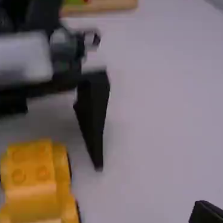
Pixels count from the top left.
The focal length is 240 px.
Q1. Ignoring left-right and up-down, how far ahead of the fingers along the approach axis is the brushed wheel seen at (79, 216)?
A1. 65 millimeters

